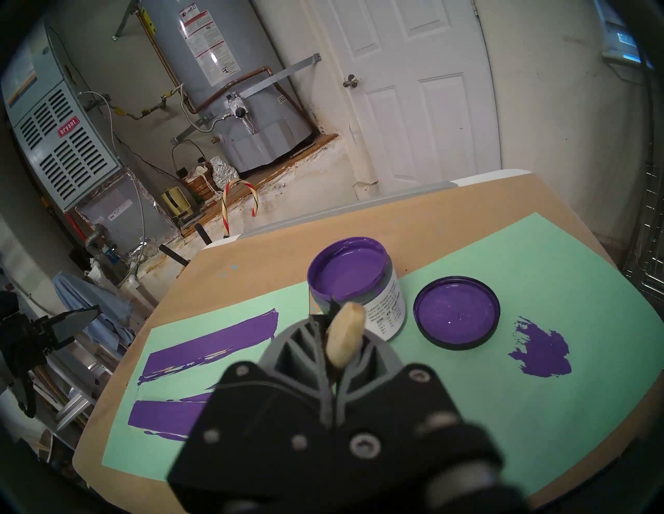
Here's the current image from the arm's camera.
The spot at pixel (223, 344) is at a depth of 11.6 inches.
Of the spot at pixel (218, 45) and the purple blotch located at (542, 356), nearest the camera position is the purple blotch located at (542, 356).
The spot at pixel (154, 169) lies at roughly 65.6 inches from the camera.
The distance between the lens and the spot at pixel (149, 249) is 52.2 inches.
The depth offset of the spot at pixel (411, 53) relative to the spot at pixel (461, 202) is 24.2 inches.
